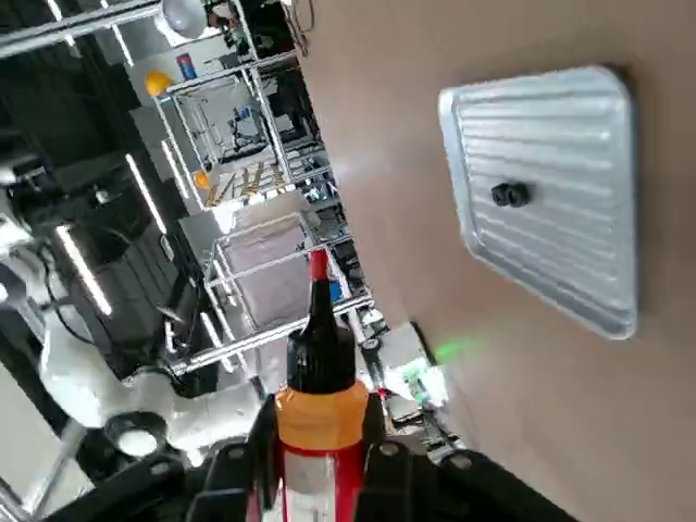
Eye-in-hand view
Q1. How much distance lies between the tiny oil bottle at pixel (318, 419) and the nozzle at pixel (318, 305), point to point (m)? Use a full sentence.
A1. The vector from the tiny oil bottle at pixel (318, 419) to the nozzle at pixel (318, 305) has a length of 0.03 m.

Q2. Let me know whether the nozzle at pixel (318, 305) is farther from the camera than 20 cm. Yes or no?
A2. no

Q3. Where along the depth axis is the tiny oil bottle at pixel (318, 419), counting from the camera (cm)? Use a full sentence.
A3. The tiny oil bottle at pixel (318, 419) has a depth from the camera of 13 cm.

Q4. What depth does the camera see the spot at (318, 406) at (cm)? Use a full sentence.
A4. The spot at (318, 406) has a depth from the camera of 13 cm.

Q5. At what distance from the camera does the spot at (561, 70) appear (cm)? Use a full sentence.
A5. The z-distance from the camera to the spot at (561, 70) is 28 cm.

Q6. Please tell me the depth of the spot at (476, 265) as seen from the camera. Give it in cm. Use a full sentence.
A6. Measured from the camera, the spot at (476, 265) is 55 cm away.

